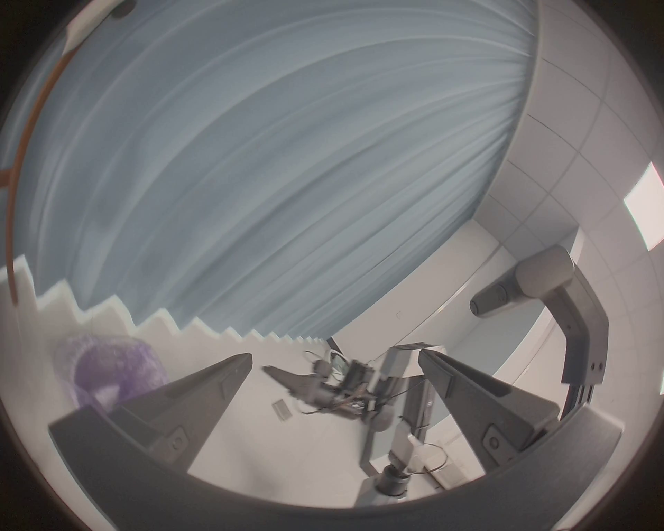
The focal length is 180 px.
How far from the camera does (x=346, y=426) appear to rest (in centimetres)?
110.3

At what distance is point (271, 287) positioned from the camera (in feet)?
2.475

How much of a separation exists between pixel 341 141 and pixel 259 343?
113.8 centimetres

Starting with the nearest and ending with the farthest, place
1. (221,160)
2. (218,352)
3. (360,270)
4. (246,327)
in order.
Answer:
(221,160) < (218,352) < (246,327) < (360,270)

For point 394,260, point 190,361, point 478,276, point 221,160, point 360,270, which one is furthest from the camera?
point 478,276

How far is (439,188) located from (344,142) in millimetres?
847

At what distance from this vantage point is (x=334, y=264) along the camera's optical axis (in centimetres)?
92.1

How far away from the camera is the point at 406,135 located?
0.569m

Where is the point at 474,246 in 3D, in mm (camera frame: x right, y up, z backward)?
(1980, 273, -2088)

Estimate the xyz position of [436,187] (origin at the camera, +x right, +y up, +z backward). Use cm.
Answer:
(62.0, 46.7, -92.2)

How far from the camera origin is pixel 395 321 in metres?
2.099

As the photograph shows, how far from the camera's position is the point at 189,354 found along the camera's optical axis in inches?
22.07

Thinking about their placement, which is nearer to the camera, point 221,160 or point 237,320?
point 221,160

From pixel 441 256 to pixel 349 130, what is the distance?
7.483 feet

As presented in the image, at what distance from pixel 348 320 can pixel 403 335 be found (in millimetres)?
702

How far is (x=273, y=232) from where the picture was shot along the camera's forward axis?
0.572m

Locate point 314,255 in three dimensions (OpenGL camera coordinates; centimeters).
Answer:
(-7.8, 4.6, -77.2)

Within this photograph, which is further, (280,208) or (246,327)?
(246,327)

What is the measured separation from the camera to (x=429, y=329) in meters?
1.967

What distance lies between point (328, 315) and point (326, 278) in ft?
2.109

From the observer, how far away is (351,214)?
71.0 cm

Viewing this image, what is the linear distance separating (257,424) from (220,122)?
1028 mm
